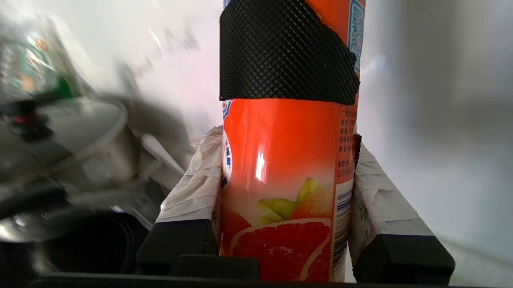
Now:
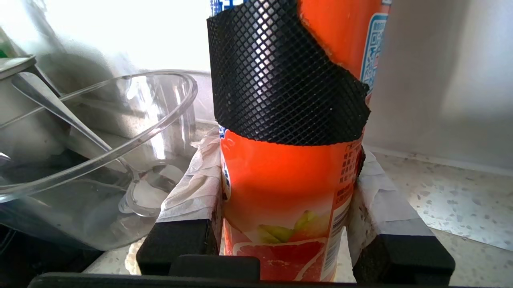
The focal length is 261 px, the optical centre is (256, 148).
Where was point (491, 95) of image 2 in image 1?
[429, 201]
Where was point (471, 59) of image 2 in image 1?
[423, 186]
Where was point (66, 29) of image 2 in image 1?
[153, 90]
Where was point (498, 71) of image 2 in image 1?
[432, 193]
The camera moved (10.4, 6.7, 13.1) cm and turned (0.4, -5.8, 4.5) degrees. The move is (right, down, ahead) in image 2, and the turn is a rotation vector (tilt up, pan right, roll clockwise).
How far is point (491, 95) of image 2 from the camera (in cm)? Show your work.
In image 1: (429, 201)
Lens distortion: small
Corrected for the turn = (429, 201) rotated by (-0.4, 5.8, -4.5) degrees = (474, 191)
Shift in y = 191 − 95 = 96 px
Pixels from centre = 191 − 148 = 43 px
Depth = (focal length × move down − pixels from centre × move ahead) ÷ shift = (261 × 6.7 − 43 × 13.1) ÷ 96 = (1748.7 − 563.3) ÷ 96 = 1185.4 ÷ 96 = 12.3 cm
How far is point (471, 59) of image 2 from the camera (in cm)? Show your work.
In image 1: (423, 186)
Lens distortion: small
Corrected for the turn = (423, 186) rotated by (-0.4, 5.8, -4.5) degrees = (466, 175)
Shift in y = 175 − 59 = 116 px
Pixels from centre = 175 − 148 = 27 px
Depth = (focal length × move down − pixels from centre × move ahead) ÷ shift = (261 × 6.7 − 27 × 13.1) ÷ 116 = (1748.7 − 353.7) ÷ 116 = 1395 ÷ 116 = 12.0 cm
